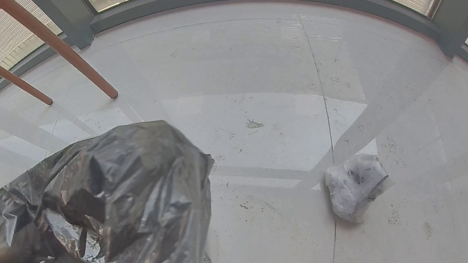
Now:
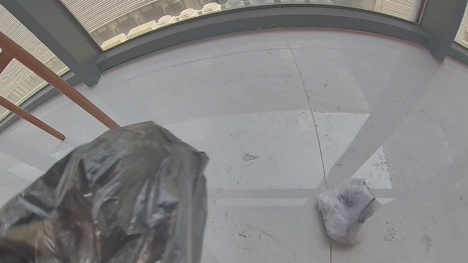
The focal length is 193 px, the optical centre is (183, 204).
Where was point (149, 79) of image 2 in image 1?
[146, 41]
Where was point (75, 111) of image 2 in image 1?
[64, 75]
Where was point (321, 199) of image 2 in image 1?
[329, 173]
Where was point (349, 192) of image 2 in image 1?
[360, 167]
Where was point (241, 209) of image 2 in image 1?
[243, 179]
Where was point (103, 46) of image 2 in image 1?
[98, 7]
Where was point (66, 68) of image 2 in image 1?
[60, 31]
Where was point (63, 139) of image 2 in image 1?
[50, 104]
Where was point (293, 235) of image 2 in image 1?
[297, 210]
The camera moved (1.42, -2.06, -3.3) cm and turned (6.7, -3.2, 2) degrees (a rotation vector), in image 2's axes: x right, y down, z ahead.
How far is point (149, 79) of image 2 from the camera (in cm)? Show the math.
In image 1: (146, 41)
Lens distortion: too large to triangulate
Estimated depth ≈ 58.9 cm
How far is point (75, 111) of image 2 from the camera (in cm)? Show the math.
In image 1: (64, 75)
Lens distortion: too large to triangulate
Estimated depth ≈ 71.9 cm
